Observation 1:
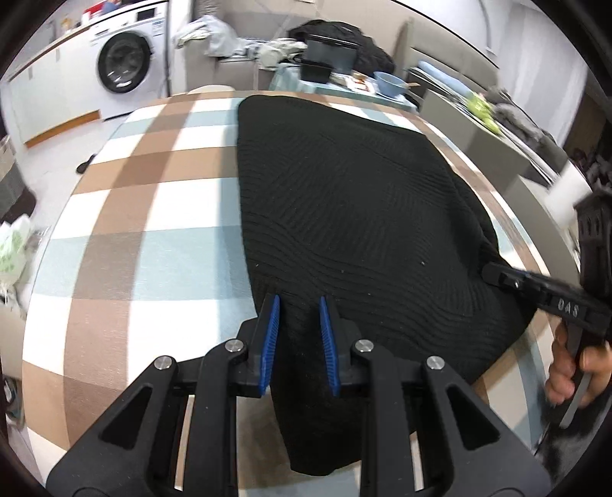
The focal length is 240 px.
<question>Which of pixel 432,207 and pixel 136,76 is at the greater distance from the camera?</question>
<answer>Pixel 136,76.</answer>
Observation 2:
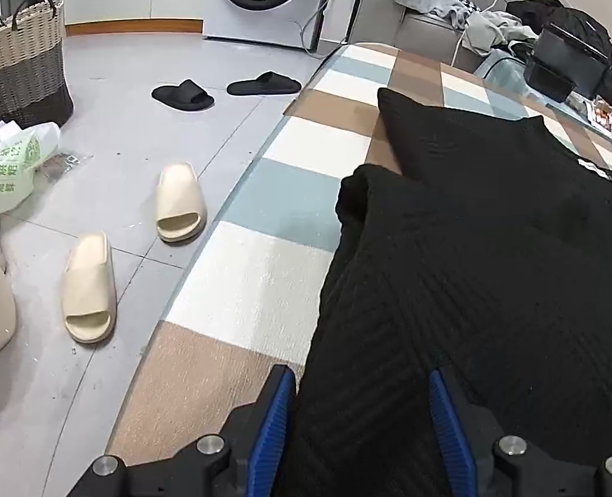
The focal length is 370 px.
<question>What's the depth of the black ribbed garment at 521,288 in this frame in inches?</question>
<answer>6.2 inches.</answer>
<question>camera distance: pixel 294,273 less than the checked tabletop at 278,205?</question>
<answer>Yes.</answer>
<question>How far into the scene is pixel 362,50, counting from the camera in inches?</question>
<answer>17.3 inches.</answer>
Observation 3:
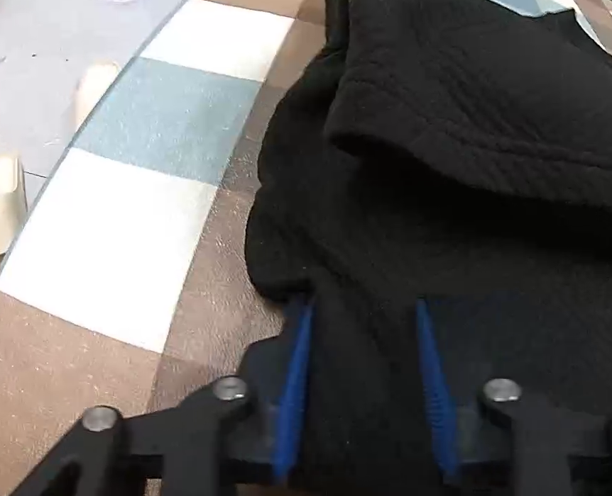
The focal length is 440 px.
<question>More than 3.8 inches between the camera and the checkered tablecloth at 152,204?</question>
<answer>Yes.</answer>
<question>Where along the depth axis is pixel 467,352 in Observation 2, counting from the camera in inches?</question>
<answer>5.2 inches.</answer>
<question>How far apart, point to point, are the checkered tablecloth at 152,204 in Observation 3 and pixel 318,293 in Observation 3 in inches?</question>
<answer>2.9 inches.</answer>
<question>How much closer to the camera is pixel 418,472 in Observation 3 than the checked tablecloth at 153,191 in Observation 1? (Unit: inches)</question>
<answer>3.8 inches.</answer>
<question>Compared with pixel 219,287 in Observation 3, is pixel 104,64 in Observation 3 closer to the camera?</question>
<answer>No.</answer>
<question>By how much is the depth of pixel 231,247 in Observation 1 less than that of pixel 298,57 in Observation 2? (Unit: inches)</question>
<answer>58.7 inches.</answer>
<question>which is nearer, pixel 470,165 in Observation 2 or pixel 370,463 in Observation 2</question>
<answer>Pixel 370,463 in Observation 2.</answer>
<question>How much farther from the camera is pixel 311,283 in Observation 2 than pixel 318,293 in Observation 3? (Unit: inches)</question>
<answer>2.1 inches.</answer>
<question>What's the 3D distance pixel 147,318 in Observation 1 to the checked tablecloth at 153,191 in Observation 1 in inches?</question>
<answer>5.1 inches.</answer>
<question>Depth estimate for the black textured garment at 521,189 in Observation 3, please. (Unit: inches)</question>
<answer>4.9 inches.</answer>
